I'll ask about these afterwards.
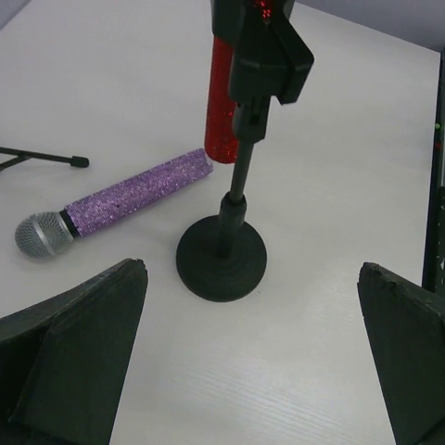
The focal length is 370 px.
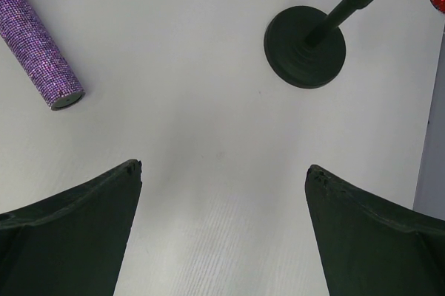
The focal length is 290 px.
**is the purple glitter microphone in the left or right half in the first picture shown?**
left

